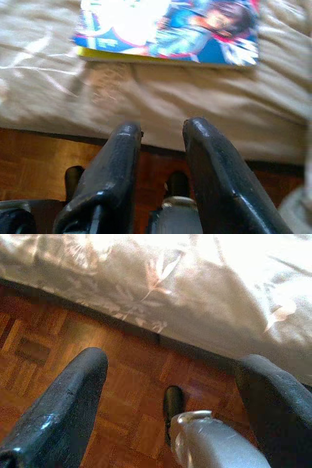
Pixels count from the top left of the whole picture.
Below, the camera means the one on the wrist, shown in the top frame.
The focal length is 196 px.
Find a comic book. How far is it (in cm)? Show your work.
Position in the image: (166, 29)
Edge pixels: (74, 33), (257, 33)
Size in pixels = 257 - 74 = 183 px
True size: about 22.1 cm
Distance = focal length * true size / size in pixels = 196 * 22.1 / 183 = 23.7 cm
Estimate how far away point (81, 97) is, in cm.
26.1
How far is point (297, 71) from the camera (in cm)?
21.2
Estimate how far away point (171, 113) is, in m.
0.24
